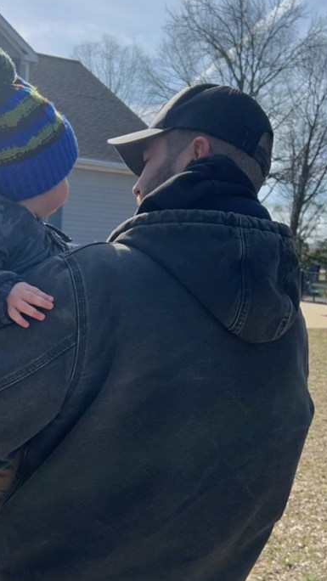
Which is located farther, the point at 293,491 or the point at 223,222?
the point at 293,491

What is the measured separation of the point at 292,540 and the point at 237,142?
321 centimetres

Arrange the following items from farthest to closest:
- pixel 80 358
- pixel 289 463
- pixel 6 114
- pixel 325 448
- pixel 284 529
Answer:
pixel 325 448, pixel 284 529, pixel 6 114, pixel 289 463, pixel 80 358

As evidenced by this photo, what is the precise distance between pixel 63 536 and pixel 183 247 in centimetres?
52

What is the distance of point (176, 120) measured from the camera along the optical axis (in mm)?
1316

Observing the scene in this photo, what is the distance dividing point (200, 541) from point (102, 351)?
0.38 m

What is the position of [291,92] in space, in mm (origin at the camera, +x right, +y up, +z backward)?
(6168, 9550, -32199)

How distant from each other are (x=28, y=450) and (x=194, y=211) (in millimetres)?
500

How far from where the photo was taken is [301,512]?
170 inches

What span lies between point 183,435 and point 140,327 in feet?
0.63

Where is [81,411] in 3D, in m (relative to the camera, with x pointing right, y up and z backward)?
(-0.13, -0.20, -1.05)

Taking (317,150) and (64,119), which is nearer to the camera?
(64,119)

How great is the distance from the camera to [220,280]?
3.57ft

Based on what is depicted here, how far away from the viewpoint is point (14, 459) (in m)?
1.13

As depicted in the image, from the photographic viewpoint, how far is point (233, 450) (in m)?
1.12

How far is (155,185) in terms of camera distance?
1.34 meters

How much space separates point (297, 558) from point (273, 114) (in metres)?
30.5

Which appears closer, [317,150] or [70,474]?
[70,474]

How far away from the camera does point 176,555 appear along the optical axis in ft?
3.62

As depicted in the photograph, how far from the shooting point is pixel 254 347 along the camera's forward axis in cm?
116

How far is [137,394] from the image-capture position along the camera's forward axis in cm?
104

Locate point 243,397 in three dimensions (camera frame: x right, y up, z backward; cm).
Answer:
(14, -18, -112)

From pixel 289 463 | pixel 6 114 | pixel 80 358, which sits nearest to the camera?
pixel 80 358
